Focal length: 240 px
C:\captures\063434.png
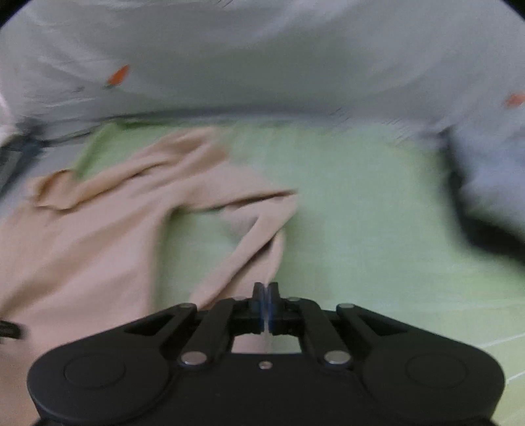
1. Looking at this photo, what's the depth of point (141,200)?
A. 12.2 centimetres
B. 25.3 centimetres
B
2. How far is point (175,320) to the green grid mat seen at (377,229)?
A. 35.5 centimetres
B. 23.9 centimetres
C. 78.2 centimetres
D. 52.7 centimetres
B
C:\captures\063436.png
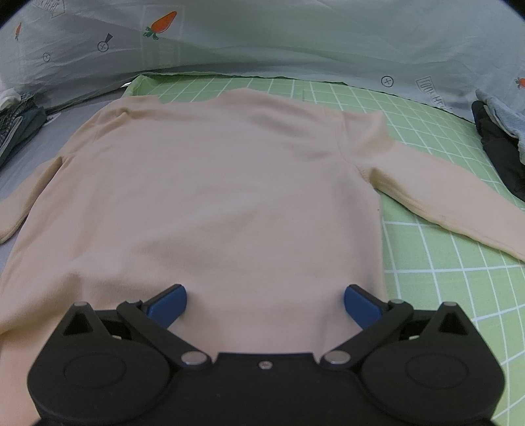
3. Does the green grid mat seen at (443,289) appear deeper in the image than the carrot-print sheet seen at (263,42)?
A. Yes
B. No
B
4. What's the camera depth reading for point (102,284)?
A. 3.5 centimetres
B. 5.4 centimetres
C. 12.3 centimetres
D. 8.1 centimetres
C
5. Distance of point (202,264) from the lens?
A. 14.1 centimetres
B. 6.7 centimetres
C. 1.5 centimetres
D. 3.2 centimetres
A
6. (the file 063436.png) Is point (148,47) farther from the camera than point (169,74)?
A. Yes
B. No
B
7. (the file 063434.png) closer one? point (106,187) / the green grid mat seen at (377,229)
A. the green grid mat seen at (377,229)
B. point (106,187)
A
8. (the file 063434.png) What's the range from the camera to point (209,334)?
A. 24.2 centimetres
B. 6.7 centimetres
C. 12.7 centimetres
B
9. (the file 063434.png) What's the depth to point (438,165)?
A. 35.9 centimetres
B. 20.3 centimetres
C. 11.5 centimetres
A
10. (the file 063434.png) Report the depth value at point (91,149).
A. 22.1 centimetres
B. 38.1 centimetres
B
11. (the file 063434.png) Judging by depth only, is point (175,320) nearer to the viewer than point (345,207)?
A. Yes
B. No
A
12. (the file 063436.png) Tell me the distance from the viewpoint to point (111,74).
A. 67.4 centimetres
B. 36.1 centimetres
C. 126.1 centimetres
B
